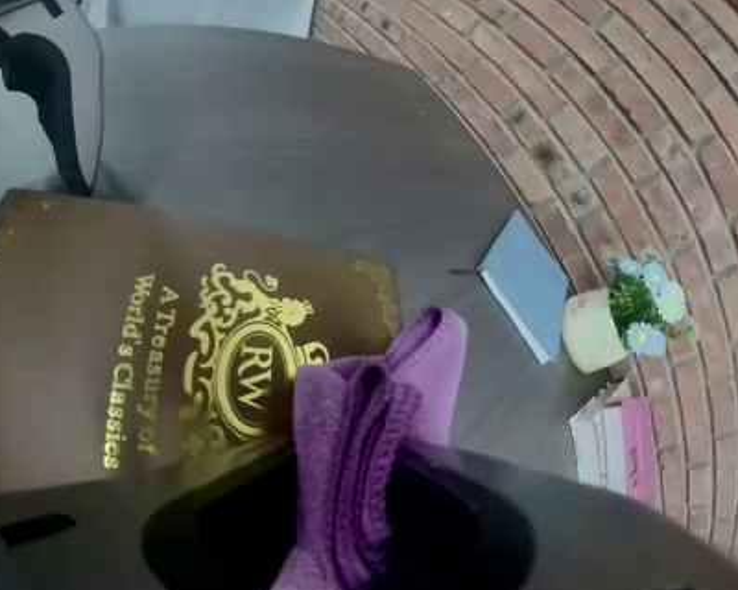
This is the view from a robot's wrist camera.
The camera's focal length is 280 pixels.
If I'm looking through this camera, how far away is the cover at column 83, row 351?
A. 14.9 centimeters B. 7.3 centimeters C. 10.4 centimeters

B. 7.3 centimeters

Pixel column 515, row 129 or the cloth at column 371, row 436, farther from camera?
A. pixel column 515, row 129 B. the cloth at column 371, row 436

A. pixel column 515, row 129

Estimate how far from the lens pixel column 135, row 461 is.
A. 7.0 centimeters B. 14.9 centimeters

A. 7.0 centimeters

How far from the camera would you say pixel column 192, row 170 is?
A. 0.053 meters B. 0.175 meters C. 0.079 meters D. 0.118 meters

B. 0.175 meters

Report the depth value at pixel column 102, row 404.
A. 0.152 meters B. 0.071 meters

B. 0.071 meters

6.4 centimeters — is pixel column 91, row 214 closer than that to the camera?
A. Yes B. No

B. No

